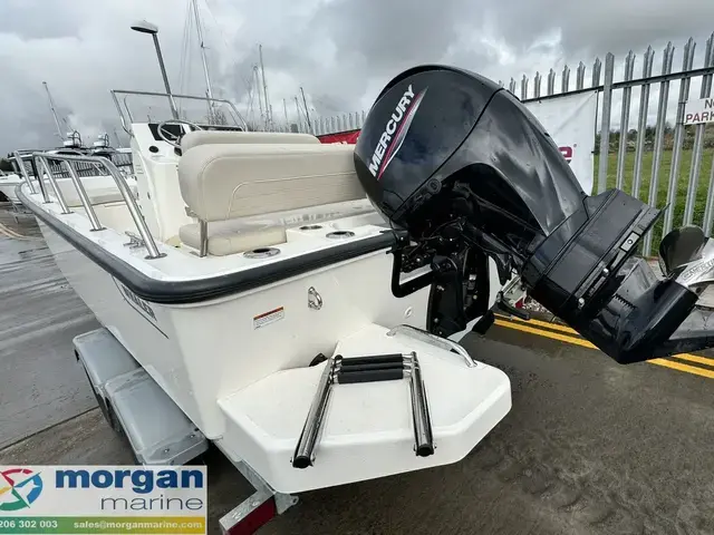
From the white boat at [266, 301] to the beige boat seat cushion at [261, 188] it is fifty-nine centimetres.
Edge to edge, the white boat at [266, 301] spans two hundred sixty-one centimetres.
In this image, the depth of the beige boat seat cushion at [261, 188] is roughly two hundred fifty-six centimetres.
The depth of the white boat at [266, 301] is two hundred forty-two centimetres.
